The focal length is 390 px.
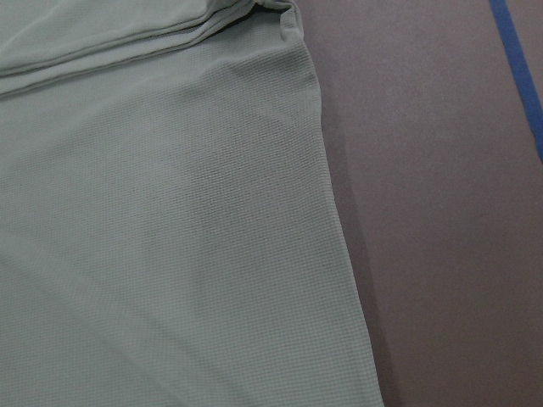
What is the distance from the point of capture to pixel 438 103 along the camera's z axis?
9.79 inches

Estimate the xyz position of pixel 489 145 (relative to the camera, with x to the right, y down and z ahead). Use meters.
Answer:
(0.129, -0.034, 0.233)

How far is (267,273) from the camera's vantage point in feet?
0.786

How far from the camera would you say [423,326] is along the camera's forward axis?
0.695ft

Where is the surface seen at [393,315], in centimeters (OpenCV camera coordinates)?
(6.7, 6.2, 21.7)

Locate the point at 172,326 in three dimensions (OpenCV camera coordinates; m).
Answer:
(-0.062, 0.077, 0.243)

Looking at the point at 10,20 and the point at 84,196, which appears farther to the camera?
the point at 10,20

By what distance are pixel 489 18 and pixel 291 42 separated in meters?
0.132

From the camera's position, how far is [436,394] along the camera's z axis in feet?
0.659

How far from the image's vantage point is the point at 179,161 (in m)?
0.279

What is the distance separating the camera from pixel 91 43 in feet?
1.079

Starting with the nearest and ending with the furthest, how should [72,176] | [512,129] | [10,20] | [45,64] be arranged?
[512,129]
[72,176]
[45,64]
[10,20]

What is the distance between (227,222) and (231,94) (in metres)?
0.097

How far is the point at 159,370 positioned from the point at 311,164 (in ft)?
0.519

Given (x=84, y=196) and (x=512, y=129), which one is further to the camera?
(x=84, y=196)

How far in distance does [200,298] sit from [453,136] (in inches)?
7.29

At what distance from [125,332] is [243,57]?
0.208 m

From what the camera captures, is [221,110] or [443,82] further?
[221,110]

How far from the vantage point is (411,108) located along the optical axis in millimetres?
252

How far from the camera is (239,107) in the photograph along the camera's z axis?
0.923 ft

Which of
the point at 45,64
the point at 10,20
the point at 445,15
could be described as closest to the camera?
the point at 445,15

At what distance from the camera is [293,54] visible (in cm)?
28.0

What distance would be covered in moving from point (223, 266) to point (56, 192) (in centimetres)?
14.1
